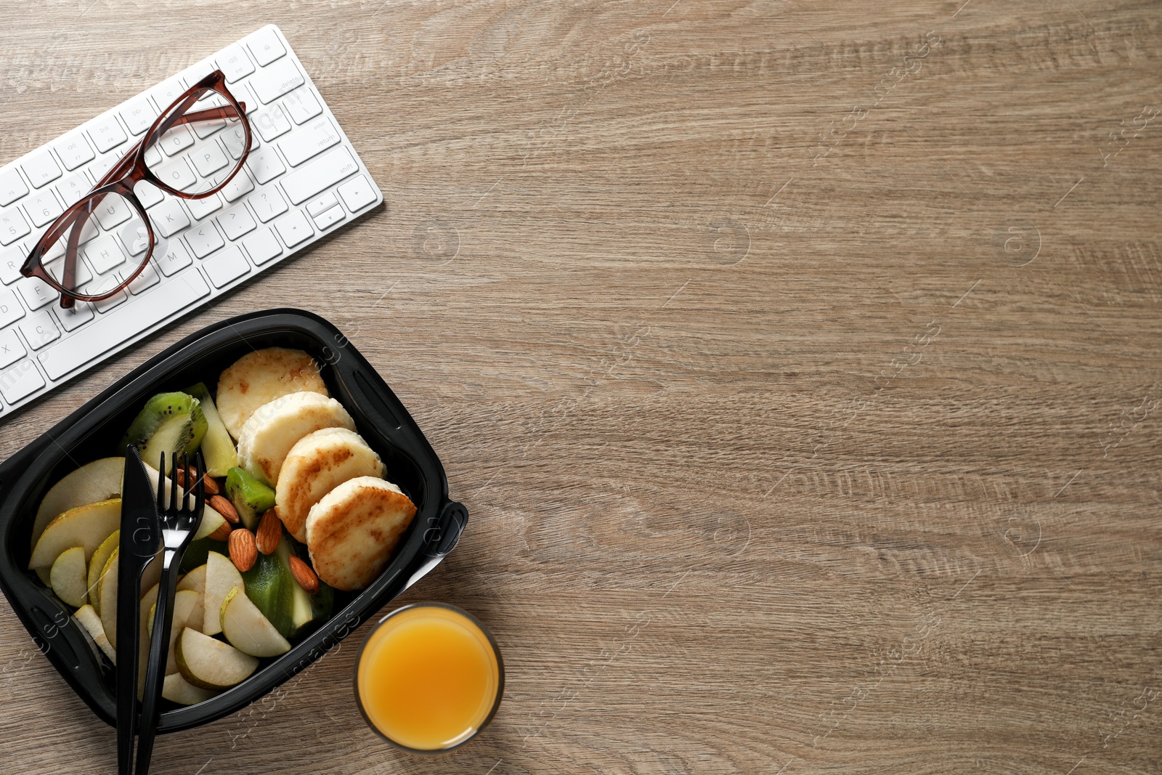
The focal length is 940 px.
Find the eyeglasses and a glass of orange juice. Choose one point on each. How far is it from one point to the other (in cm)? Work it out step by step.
Eyeglasses: pixel (122, 216), depth ~ 51.0 cm
Glass of orange juice: pixel (429, 678), depth ~ 48.2 cm
Difference across the image ~ 29.6 cm
Depth difference = 51.0 - 48.2 = 2.8 cm
Straight-line distance = sqrt(difference across the image**2 + depth difference**2) = sqrt(29.6**2 + 2.8**2) = 29.7 cm
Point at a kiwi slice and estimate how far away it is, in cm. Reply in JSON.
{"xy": [166, 426], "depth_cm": 46.0}
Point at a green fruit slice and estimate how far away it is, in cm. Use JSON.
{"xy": [214, 436], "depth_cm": 47.8}
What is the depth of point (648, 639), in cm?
51.7
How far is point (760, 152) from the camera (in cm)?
54.5
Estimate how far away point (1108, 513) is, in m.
0.537
